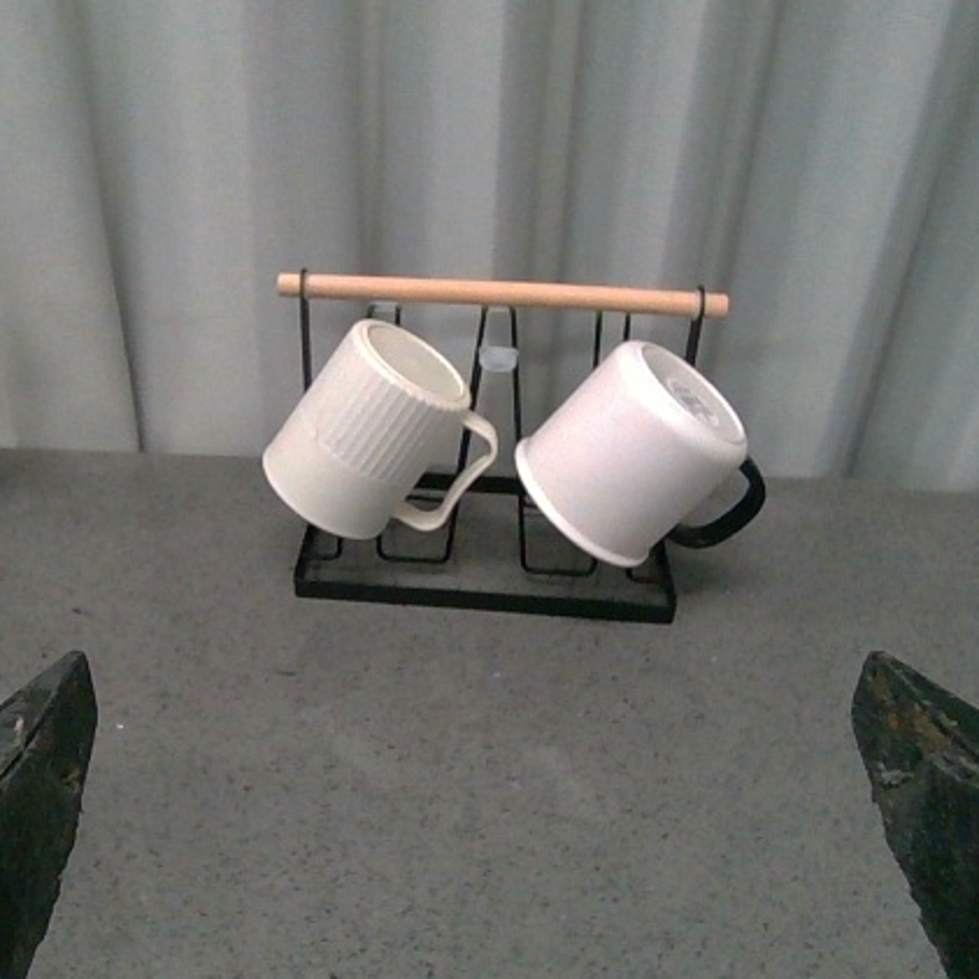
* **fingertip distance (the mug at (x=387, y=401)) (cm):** 37.4
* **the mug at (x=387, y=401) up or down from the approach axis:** down
